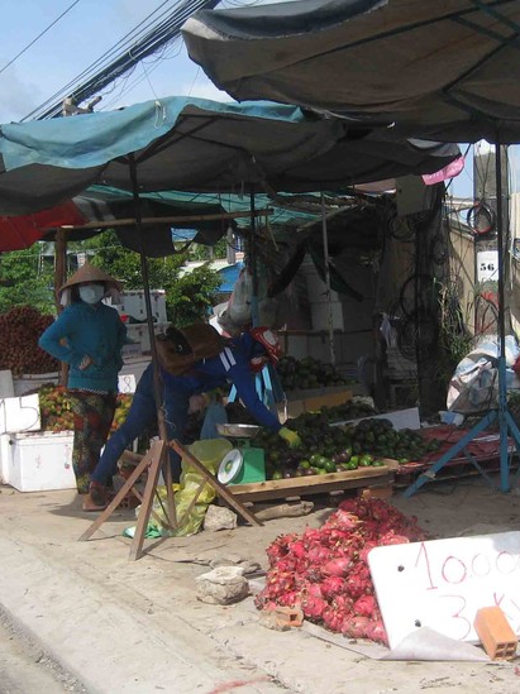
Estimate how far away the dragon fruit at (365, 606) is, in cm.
396.6
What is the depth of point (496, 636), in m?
3.631
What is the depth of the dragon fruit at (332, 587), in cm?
412.1
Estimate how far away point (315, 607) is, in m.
4.105
